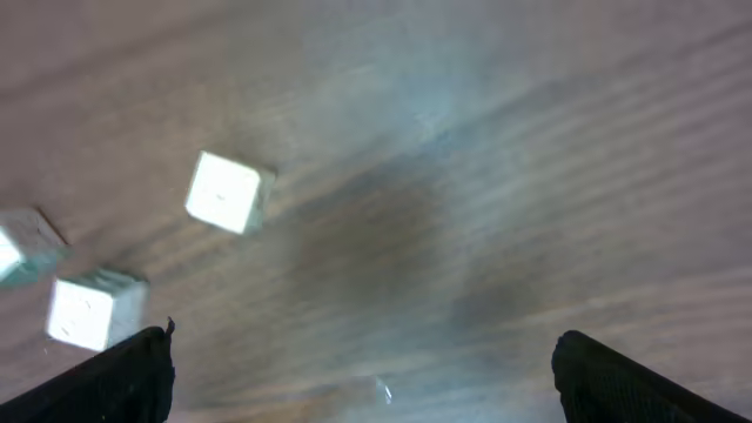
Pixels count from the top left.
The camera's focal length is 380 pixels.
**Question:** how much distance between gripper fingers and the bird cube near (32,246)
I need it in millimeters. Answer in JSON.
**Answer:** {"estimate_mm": 214}

